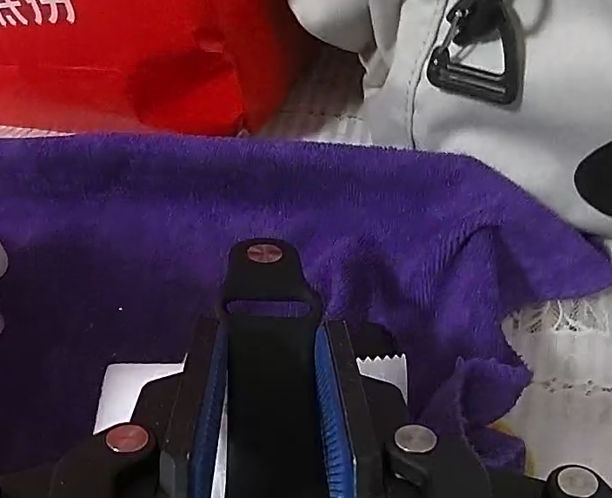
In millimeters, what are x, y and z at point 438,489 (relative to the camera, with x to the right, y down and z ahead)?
(19, 34, 69)

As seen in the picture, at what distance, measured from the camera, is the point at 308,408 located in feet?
0.372

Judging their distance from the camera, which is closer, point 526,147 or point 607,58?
point 607,58

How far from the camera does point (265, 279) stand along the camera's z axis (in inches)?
5.34

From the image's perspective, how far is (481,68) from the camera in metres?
0.164

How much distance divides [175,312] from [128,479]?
5.05 inches

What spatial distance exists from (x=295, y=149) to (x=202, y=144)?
37mm

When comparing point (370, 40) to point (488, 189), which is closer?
point (488, 189)

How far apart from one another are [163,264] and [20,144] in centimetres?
9.3

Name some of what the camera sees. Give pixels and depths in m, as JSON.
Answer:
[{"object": "black watch strap", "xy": [269, 392], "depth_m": 0.115}, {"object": "towel", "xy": [174, 218], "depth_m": 0.220}]

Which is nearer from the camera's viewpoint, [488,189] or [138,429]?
[138,429]

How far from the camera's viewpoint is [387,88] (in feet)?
0.642

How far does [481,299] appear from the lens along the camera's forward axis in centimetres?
15.6

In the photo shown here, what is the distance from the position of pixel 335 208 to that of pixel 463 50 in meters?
0.076

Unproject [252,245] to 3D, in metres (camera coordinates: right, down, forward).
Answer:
(-0.015, -0.001, 0.146)

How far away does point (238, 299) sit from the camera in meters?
0.132

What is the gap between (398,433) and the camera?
0.082 metres

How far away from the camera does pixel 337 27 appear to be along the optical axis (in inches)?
7.94
